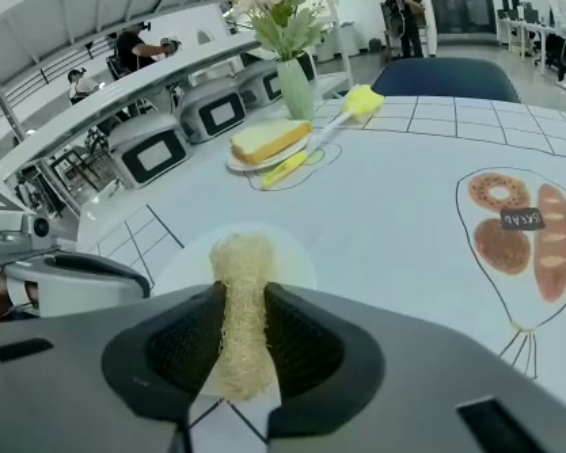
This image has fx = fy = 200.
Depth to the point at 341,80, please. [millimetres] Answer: 1219 mm or so.
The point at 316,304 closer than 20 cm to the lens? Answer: Yes.
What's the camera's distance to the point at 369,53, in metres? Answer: Looks like 3.305 m.
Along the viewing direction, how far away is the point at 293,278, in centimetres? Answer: Estimated at 15.9 cm.
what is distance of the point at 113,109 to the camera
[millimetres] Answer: Maybe 588 mm.
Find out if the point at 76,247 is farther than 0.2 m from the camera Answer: Yes.
